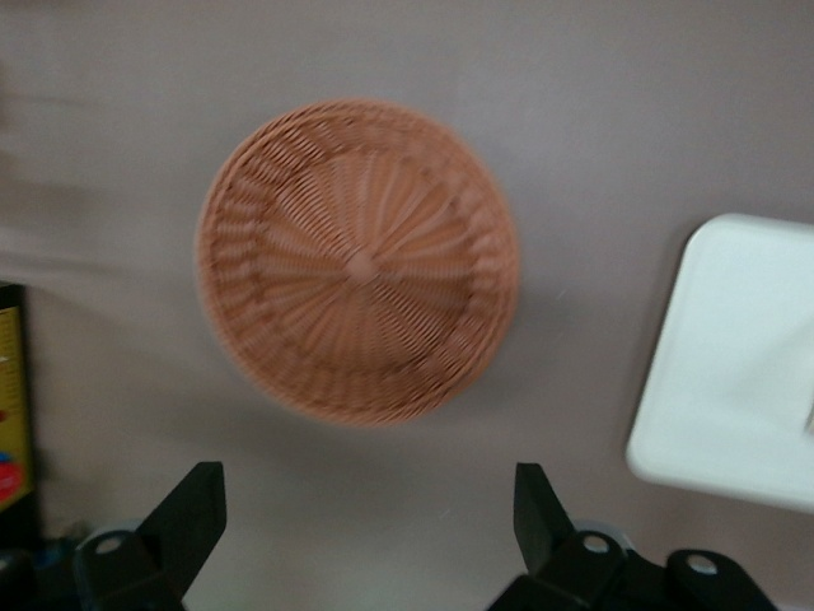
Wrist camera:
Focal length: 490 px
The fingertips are 344 millimeters off the table.
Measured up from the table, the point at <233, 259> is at 31 millimeters.
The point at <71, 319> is 0 millimeters above the table.
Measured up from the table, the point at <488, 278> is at 35 millimeters.
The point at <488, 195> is 52 millimeters above the table.
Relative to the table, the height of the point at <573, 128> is 0 millimeters.
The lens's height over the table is 489 millimeters.
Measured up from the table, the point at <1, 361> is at 37 millimeters.
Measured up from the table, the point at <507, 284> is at 54 millimeters.
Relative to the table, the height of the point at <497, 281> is 46 millimeters.
